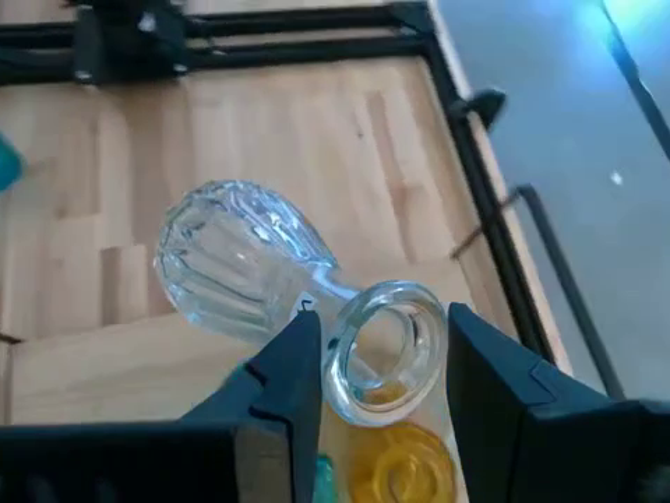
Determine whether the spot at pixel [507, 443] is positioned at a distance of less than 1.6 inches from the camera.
No
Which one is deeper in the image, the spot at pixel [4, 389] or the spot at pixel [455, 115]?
spot at pixel [455, 115]
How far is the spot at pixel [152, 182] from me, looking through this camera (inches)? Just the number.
19.4
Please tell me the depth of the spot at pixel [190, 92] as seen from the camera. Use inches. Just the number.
21.3
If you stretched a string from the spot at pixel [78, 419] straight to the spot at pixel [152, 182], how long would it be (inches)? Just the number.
9.8
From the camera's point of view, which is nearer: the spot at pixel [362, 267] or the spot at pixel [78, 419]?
spot at pixel [78, 419]
